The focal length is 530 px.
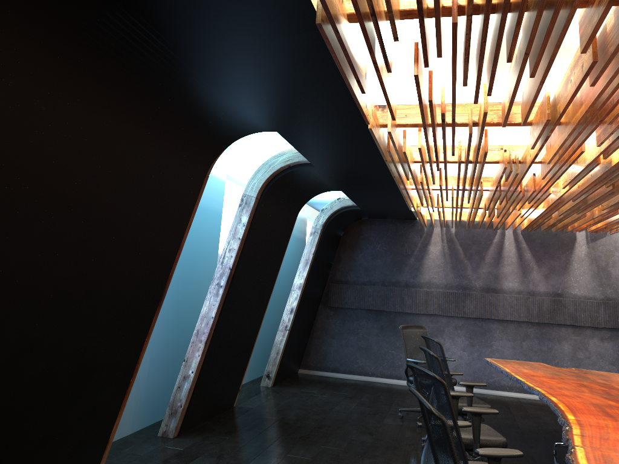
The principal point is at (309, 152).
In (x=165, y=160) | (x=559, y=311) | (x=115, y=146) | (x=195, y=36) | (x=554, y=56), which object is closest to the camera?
(x=554, y=56)

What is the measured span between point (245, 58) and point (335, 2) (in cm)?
94

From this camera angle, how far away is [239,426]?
6308mm

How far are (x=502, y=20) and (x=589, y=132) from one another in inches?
77.9

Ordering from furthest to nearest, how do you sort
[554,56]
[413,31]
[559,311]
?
[559,311] > [413,31] > [554,56]

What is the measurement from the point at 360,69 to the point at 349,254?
793 centimetres

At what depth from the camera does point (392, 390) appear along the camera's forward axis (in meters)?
9.20

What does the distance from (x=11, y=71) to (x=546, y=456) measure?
21.4 ft

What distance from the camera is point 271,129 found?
475 centimetres

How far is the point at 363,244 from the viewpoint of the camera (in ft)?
34.9

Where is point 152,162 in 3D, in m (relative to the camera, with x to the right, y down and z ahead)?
(-1.20, 0.08, 4.03)

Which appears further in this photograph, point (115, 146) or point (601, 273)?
point (601, 273)

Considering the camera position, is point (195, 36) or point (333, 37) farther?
point (195, 36)

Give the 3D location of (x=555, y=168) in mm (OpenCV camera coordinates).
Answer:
(2373, 158, 5106)

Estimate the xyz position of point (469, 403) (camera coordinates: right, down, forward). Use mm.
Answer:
(1671, 2628, 5540)

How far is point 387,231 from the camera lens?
1060cm

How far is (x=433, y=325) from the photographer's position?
9.95m

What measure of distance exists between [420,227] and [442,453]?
8.16m

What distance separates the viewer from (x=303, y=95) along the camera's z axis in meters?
3.84

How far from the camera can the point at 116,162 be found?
144 inches

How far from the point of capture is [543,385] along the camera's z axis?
569cm

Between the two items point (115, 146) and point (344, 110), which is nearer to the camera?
point (115, 146)

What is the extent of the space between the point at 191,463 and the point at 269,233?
2702 millimetres
